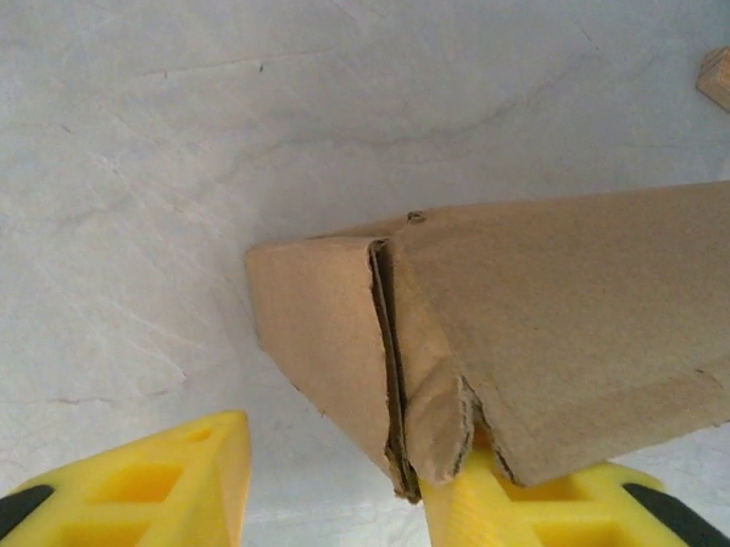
From the hand's current position, the box near (411, 296) is to the right.
To point straight at the box near (411, 296), the robot's hand shifts in its camera picture up.
